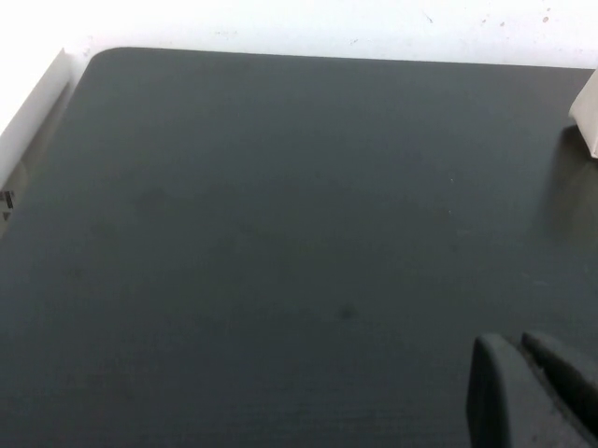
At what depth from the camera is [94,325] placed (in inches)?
11.80

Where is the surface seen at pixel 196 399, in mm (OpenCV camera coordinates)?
(-47, 80, 269)

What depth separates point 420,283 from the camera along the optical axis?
1.105 ft

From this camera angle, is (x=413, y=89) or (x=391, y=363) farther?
(x=413, y=89)

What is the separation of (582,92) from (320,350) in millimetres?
353

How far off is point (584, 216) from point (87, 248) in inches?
13.07

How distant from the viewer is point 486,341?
0.349 ft

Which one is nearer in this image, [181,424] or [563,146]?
[181,424]

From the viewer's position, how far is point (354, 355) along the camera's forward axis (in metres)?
0.295

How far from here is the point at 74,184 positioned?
0.392 metres

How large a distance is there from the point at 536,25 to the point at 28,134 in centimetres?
51.0

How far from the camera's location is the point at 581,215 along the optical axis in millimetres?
397

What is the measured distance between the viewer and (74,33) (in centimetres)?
57.9

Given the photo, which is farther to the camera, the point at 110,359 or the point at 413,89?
the point at 413,89

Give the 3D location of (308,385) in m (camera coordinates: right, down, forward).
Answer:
(0.007, 0.076, 0.279)

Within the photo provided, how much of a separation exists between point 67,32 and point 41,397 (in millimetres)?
434

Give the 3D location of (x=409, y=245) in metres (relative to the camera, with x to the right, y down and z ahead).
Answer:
(0.073, 0.009, 0.363)

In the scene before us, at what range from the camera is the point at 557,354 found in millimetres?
99

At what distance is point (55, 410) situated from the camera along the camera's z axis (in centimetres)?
26.1

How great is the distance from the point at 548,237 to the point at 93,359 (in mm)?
290

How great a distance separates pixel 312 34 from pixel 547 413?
1.835 ft
